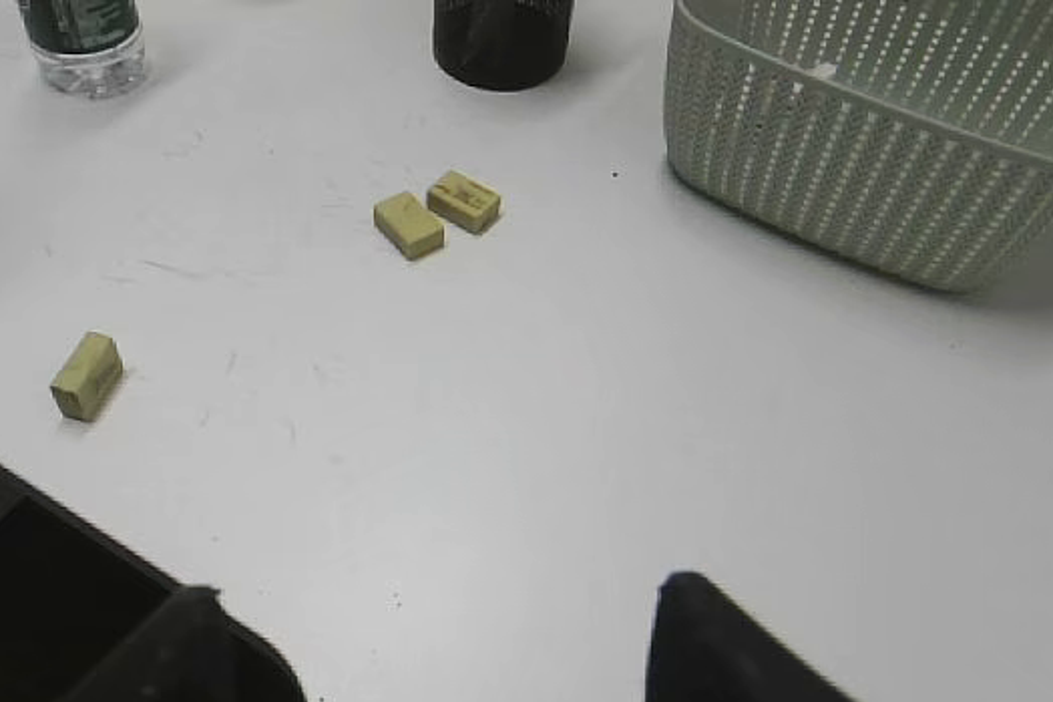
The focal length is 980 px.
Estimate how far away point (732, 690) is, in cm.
9.3
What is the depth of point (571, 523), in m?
0.391
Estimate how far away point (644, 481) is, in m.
0.404
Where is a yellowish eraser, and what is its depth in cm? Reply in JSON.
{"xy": [91, 373], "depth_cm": 40.5}
